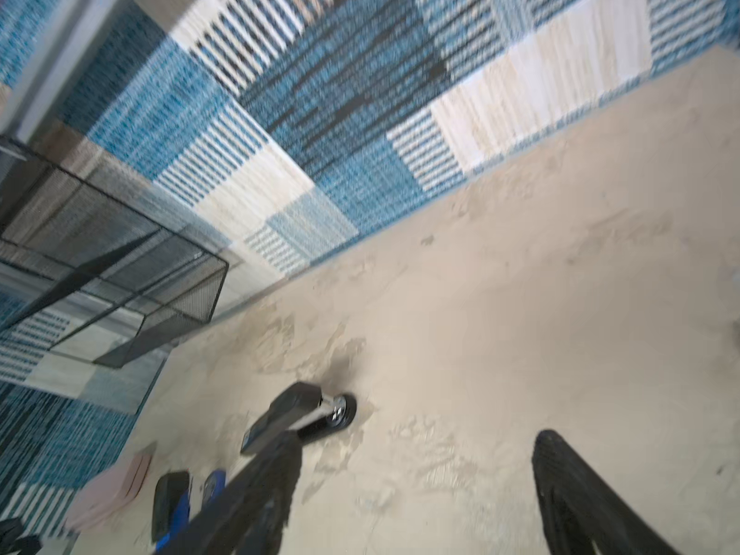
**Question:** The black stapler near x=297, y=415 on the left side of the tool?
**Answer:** yep

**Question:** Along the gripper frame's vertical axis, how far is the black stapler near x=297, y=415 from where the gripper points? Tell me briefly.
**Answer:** You'd move 17.4cm down.

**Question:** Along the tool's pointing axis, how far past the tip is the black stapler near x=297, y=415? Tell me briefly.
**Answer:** 16.1cm ahead.

